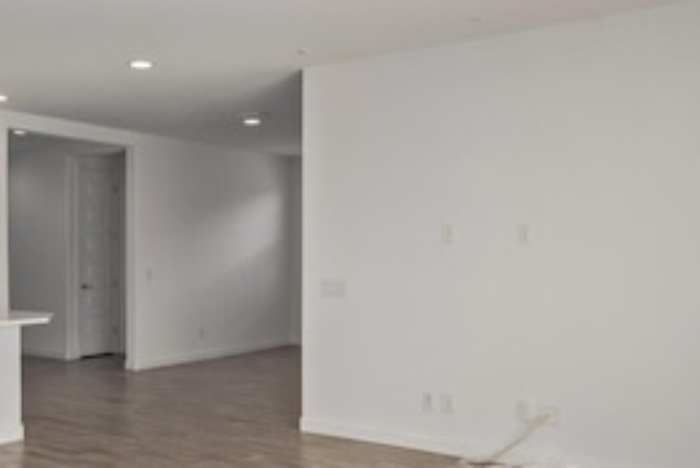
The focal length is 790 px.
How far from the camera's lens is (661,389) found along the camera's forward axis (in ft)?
16.1

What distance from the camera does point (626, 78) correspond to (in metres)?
5.03

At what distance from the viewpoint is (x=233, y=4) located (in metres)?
4.34

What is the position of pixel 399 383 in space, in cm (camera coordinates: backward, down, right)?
(-569, 106, 31)

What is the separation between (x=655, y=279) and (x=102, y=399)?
4.63 metres

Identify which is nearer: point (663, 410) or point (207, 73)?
point (663, 410)

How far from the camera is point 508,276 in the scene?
17.5 feet

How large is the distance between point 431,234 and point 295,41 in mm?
1593

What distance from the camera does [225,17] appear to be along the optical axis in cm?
459

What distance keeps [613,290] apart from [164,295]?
5616mm

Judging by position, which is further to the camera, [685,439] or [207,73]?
[207,73]

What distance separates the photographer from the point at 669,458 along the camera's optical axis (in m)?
4.89

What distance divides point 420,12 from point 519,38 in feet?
2.87

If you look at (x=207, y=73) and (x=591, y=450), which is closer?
(x=591, y=450)

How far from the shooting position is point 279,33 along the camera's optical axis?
16.4 feet

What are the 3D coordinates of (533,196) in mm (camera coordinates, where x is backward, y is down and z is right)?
(-5284, -229, 1096)

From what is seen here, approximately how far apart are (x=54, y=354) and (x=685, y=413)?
7.28m

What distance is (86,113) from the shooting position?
24.7ft

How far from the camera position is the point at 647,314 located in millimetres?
4964

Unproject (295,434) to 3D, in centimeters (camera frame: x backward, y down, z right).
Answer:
(-591, 151, -44)

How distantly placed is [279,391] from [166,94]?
9.94ft
